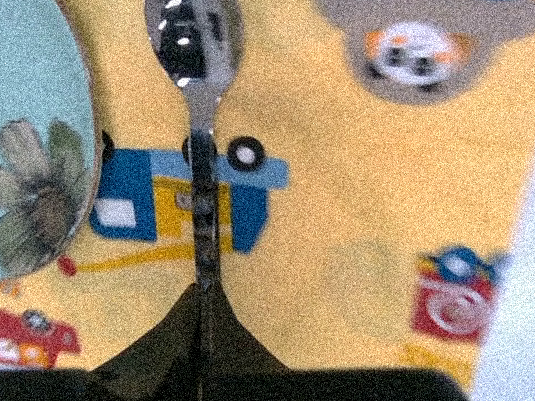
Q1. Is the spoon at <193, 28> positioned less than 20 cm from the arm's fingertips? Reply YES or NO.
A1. YES

